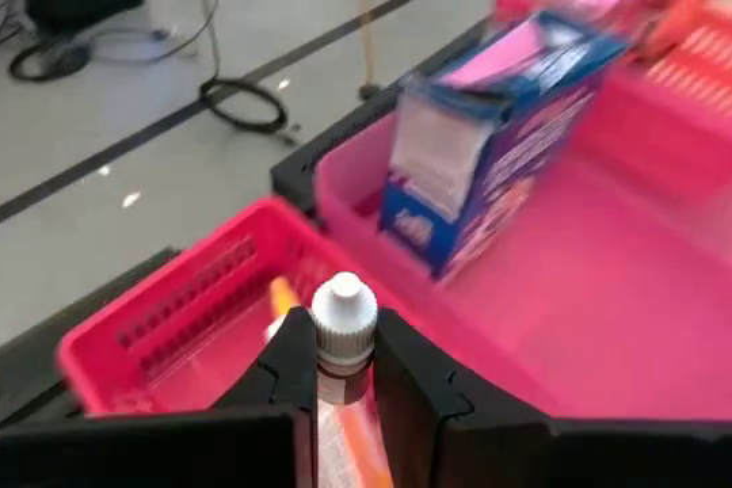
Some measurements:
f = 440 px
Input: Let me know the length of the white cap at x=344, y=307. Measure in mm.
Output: Probably 20 millimetres.
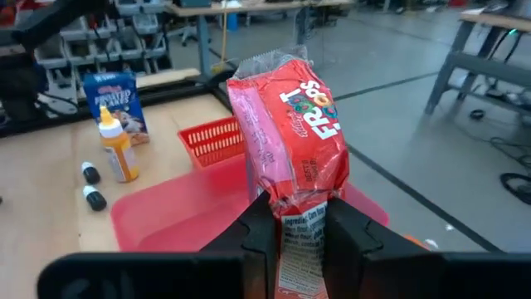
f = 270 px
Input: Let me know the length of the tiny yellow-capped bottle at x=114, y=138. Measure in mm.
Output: Probably 116 millimetres.
